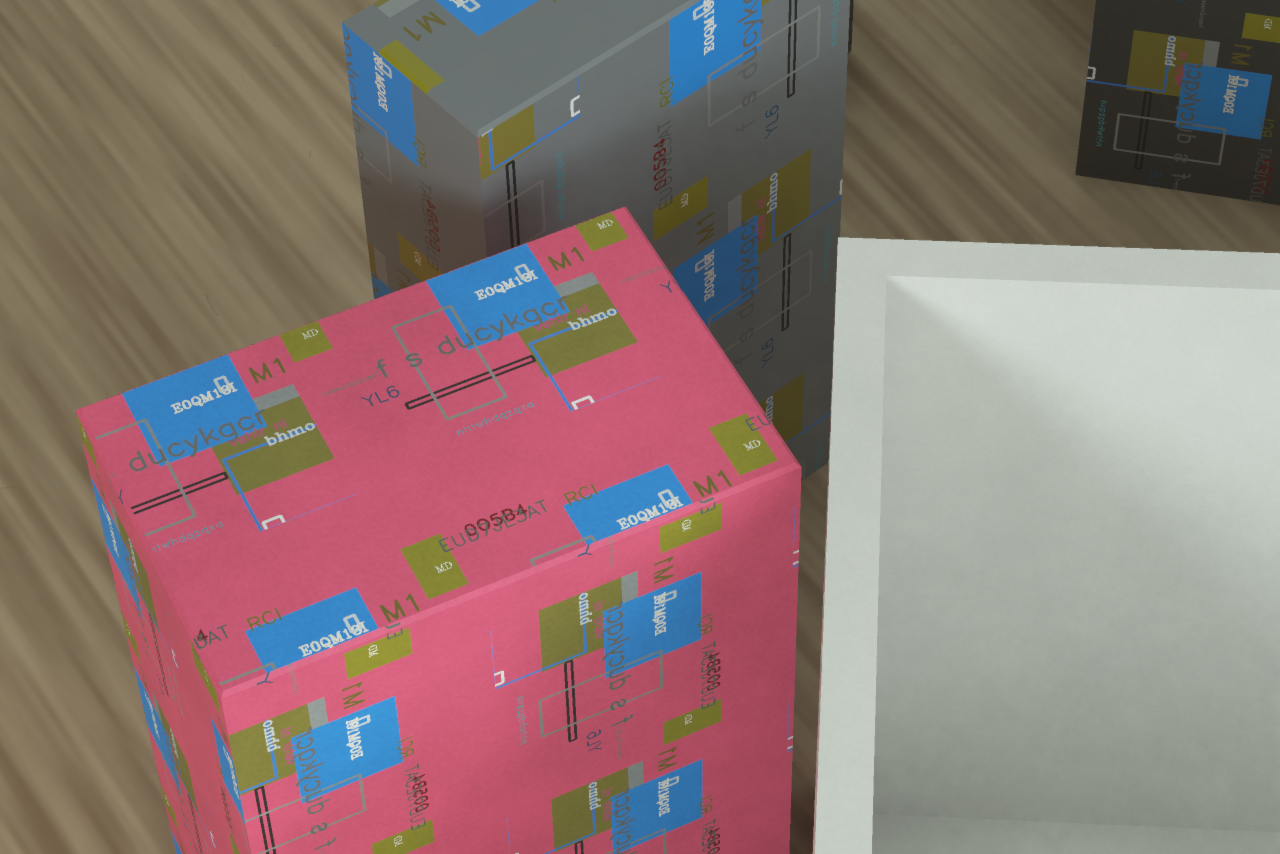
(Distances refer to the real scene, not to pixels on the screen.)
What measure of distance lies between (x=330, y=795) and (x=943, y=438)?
12.9 centimetres

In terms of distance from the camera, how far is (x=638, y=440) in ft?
1.852

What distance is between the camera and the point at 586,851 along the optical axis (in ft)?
2.027

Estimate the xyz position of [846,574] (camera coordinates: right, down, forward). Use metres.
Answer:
(0.033, 0.023, 0.537)

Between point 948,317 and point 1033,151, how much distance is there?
25.5 centimetres

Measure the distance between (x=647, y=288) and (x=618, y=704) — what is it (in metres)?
0.072

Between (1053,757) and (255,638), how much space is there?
208mm

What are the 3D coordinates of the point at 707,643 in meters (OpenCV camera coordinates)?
(0.012, 0.037, 0.587)

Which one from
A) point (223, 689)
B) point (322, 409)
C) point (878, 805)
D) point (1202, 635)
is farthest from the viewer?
point (878, 805)

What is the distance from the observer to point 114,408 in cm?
57.1

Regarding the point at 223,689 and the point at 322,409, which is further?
the point at 322,409

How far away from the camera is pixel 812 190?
27.25 inches

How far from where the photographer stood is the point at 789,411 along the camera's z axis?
0.742 metres

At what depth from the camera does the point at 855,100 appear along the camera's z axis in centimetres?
84.3

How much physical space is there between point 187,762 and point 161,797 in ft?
0.370

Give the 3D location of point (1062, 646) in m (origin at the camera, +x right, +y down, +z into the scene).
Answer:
(0.082, 0.042, 0.656)

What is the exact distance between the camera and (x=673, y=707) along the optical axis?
23.48 inches

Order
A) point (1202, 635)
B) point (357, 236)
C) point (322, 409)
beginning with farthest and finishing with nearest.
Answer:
point (357, 236)
point (1202, 635)
point (322, 409)

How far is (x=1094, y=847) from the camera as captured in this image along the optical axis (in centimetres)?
70.0

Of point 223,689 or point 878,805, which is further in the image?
point 878,805

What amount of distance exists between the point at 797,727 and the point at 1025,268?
17.5 centimetres

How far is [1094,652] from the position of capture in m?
0.657

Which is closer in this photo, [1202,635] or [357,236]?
[1202,635]
